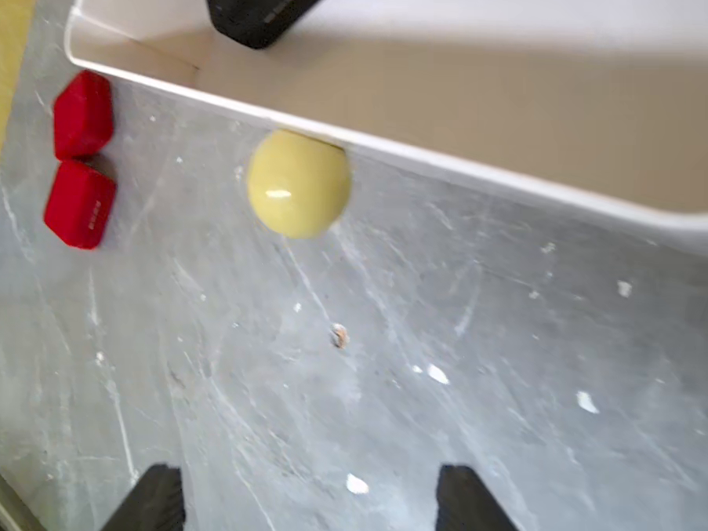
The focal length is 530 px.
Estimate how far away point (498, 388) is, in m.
0.20
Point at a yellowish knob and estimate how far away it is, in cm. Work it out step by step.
Location: (297, 183)
Edge pixels: (247, 169), (347, 203)
Size in the image = √((347 - 247)² + (203 - 169)²) = 106 px
Actual size ≈ 2.8 cm
Distance = focal length · actual size / size in the image = 530 · 2.8 / 106 = 14.0 cm
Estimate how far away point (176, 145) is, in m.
0.35
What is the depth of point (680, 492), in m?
0.16
